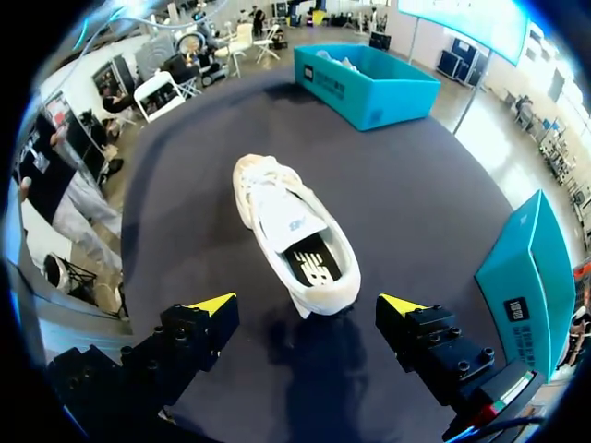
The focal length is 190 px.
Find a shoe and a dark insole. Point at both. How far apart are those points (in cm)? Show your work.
Shoe: pixel (308, 230), depth ≈ 21.1 cm
Dark insole: pixel (315, 268), depth ≈ 24.3 cm
Difference in the image plane ≈ 4.9 cm
Depth difference = 24.3 - 21.1 = 3.2 cm
Distance = √(difference in the image plane² + depth difference²) = √(4.9² + 3.2²) = 5.9 cm
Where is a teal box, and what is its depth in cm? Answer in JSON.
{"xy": [389, 92], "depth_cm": 33.2}
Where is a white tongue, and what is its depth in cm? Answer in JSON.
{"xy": [288, 221], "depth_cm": 21.5}
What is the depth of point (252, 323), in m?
0.25
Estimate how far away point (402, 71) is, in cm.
43.6
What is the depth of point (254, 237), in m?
0.31
